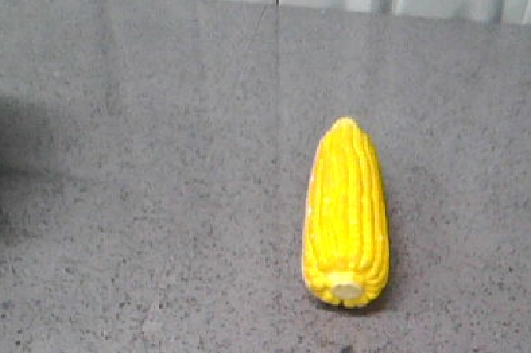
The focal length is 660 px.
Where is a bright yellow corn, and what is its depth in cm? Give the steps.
Position in the image: (347, 245)
Edges: (306, 212), (386, 212)
Apparent span = 386 − 306 = 80 px
Physical span ≈ 4.8 cm
Distance from the camera = focal length × physical span ÷ apparent span = 660 × 4.8 ÷ 80 = 39.6 cm
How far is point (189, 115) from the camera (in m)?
0.544
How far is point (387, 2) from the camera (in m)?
0.724
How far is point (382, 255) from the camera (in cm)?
37.4
